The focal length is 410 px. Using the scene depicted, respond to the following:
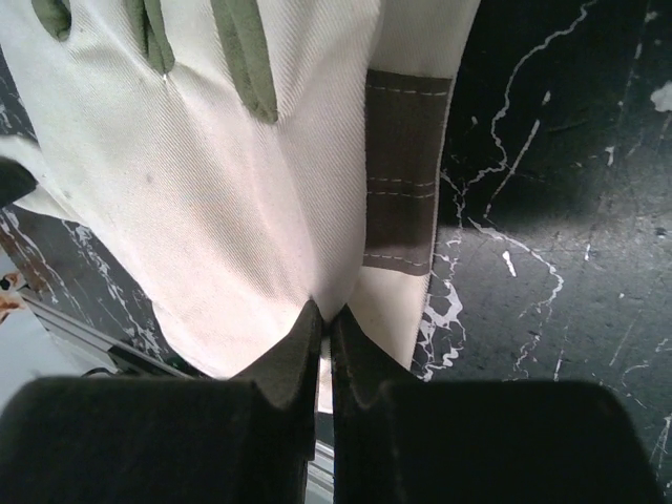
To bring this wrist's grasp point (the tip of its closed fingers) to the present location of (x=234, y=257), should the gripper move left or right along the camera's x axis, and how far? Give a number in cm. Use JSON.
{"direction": "left", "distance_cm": 3.3}

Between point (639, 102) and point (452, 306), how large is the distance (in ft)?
0.312

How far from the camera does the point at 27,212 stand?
1.244 feet

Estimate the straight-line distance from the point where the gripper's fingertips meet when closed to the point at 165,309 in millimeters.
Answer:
81

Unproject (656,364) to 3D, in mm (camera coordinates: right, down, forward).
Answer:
(108, 37, 137)

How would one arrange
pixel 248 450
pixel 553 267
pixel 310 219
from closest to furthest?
pixel 248 450 < pixel 310 219 < pixel 553 267

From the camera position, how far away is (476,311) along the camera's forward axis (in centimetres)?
16.6

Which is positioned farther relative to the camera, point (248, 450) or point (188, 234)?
point (188, 234)

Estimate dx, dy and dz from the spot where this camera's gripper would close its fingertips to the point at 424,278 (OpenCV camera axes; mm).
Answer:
(37, -11, 14)

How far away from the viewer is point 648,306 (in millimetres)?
128

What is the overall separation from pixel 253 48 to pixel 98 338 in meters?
0.505

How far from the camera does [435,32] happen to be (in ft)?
0.346

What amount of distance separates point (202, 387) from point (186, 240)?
0.121m

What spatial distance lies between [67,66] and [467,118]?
12.4cm

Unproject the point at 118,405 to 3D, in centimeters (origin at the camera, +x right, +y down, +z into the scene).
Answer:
(-1.7, 1.2, 3.2)

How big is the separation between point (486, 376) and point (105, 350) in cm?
47.0

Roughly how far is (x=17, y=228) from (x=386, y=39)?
1.524 ft

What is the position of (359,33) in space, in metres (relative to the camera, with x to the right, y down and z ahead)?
(0.005, -0.051, 0.093)

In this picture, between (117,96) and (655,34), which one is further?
(117,96)

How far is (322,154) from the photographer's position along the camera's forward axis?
105 millimetres

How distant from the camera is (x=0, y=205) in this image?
0.595 feet

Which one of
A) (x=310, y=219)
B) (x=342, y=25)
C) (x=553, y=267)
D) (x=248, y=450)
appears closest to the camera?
(x=248, y=450)

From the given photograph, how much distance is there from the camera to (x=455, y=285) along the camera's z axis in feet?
0.536

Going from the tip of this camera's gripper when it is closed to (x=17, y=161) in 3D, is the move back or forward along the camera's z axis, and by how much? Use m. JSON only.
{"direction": "forward", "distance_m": 0.029}

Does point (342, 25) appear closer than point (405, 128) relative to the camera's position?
Yes

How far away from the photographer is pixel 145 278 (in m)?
0.170

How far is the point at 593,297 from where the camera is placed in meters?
0.136
